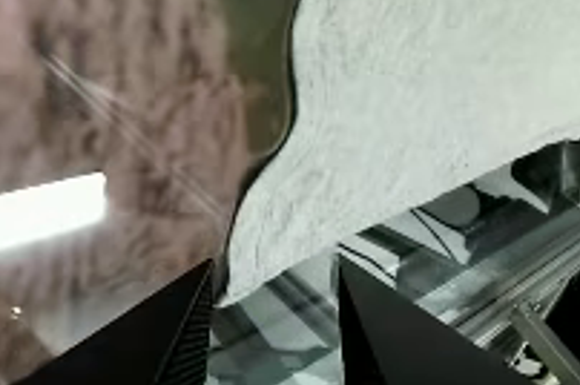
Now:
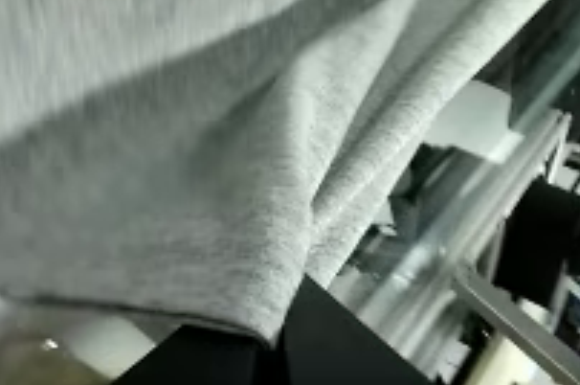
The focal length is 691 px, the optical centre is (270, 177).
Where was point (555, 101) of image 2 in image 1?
out of view
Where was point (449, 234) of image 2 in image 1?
[523, 264]
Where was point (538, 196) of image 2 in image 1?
out of view
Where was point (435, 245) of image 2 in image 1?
[510, 266]
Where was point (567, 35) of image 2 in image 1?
out of view
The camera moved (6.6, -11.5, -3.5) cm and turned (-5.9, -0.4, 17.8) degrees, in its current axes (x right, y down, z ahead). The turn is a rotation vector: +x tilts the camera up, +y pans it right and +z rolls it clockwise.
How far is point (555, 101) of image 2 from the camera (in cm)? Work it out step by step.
Match in image 1: out of view, so can't triangulate
Depth ≈ 86.1 cm
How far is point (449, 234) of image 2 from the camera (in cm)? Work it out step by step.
Match in image 1: (523, 264)
Lens distortion: small
Corrected for the turn = (523, 264) rotated by (5.9, 0.4, -17.8) degrees = (532, 112)
Disparity in y = 112 - 234 = -122 px
Pixels from centre = 112 - 177 = -65 px
Depth = (focal length × move down - pixels from centre × move ahead) / disparity = (691 × (-11.5) - (-65) × (-3.5)) / (-122) = (-7946.5 - 227.5) / (-122) = -8174 / (-122) = 67.0 cm
